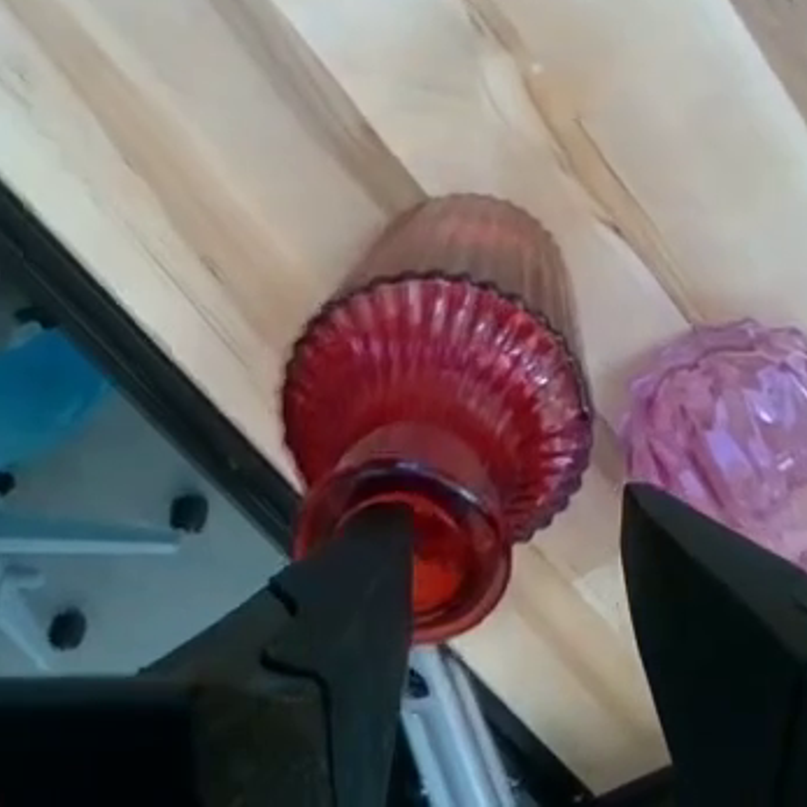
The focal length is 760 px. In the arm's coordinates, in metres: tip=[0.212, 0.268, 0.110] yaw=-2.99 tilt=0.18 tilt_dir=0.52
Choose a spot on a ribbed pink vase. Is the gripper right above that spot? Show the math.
Ribbed pink vase: pixel (754, 426)
Going straight down, the gripper lands at: (528, 469)
Offset right in the image ≈ 0.054 m
Offset up in the image ≈ -0.025 m (measured in the arm's xy plane; from this camera angle, the point appears above the landing spot)
Image right, in the arm's axes = (cos(yaw), sin(yaw)) = (cos(-2.99), sin(-2.99)) = (-0.989, -0.151)
Image up, in the arm's axes = (-sin(yaw), cos(yaw)) = (0.151, -0.989)
Move = offset right · image right + offset up · image up = 0.054 · (-0.989, -0.151) + (-0.025) · (0.151, -0.989) = (-0.057, 0.017) m
Target = tip + move = (0.212, 0.268) + (-0.057, 0.017) = (0.155, 0.285) m
Length of the move = √((-0.057)² + 0.017²) = 0.059 m
Lined up (within 0.02 m)? 0.059 ≥ 0.02, so no
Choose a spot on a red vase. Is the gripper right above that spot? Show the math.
Red vase: pixel (436, 387)
Going straight down, the gripper lands at: (528, 469)
Offset right in the image ≈ -0.015 m
Offset up in the image ≈ 0.011 m
Image right, in the arm's axes = (cos(yaw), sin(yaw)) = (cos(-2.99), sin(-2.99)) = (-0.989, -0.151)
Image up, in the arm's axes = (-sin(yaw), cos(yaw)) = (0.151, -0.989)
Move = offset right · image right + offset up · image up = -0.015 · (-0.989, -0.151) + 0.011 · (0.151, -0.989) = (0.016, -0.009) m
Target = tip + move = (0.212, 0.268) + (0.016, -0.009) = (0.228, 0.259) m
Length of the move = √(0.016² + (-0.009)²) = 0.018 m
Lined up (within 0.02 m)? 0.018 < 0.02, so yes
